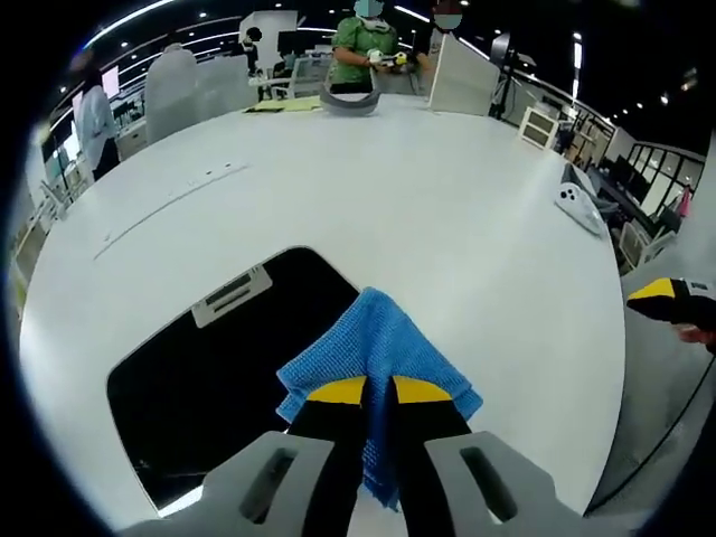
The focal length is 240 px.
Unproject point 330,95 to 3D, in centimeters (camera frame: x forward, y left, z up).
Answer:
(49.8, 11.4, 48.3)

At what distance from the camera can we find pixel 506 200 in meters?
0.316

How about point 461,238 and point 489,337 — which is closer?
point 489,337

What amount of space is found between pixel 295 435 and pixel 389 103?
3.358 ft

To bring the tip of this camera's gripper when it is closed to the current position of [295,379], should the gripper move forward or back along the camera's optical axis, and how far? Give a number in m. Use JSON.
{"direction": "back", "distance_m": 0.019}

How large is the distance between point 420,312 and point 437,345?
0.028 m

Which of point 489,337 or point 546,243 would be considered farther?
point 546,243

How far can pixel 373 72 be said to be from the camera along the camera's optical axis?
0.947 metres

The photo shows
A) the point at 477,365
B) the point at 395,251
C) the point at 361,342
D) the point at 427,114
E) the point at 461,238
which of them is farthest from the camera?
the point at 427,114

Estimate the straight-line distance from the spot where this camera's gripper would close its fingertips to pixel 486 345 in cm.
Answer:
9.4

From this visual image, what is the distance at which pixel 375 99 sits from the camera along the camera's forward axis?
51.7 centimetres

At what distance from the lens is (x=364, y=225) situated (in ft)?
0.744

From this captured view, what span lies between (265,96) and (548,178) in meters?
2.881

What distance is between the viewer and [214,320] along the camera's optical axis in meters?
0.137

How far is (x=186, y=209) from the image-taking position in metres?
0.220

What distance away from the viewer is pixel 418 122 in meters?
0.571

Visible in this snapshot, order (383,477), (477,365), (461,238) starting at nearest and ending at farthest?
(383,477)
(477,365)
(461,238)

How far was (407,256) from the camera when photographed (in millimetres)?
206

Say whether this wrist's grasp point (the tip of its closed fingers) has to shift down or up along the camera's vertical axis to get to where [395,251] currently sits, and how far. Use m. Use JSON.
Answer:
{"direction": "up", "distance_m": 0.071}

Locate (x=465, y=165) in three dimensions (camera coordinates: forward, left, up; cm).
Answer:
(38.5, -17.4, 20.5)

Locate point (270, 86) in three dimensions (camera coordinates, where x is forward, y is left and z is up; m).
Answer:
(1.866, 1.168, 2.141)

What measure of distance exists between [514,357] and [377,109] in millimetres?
784

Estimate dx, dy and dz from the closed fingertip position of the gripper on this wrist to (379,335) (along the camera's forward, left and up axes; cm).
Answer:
(0.3, -0.6, 1.7)

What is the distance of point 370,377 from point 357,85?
148.2cm

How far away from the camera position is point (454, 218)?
10.10 inches

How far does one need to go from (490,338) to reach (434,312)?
0.164ft
